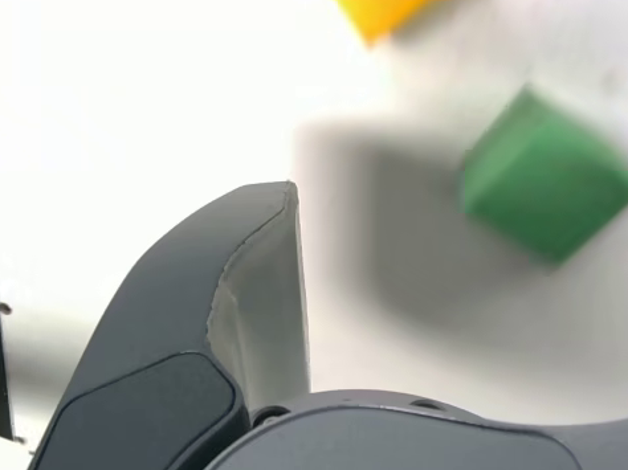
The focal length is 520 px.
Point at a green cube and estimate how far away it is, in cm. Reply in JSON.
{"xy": [543, 180], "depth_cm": 16.5}
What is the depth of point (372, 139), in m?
0.211
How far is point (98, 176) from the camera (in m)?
0.249
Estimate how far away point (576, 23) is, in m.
0.175
